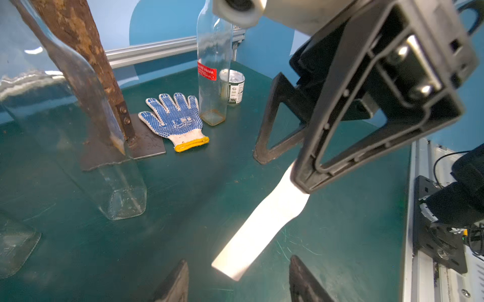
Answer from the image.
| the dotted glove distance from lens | 381 mm. |
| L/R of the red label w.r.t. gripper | Left. |
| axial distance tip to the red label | 311 mm. |
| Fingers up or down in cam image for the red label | Up. |
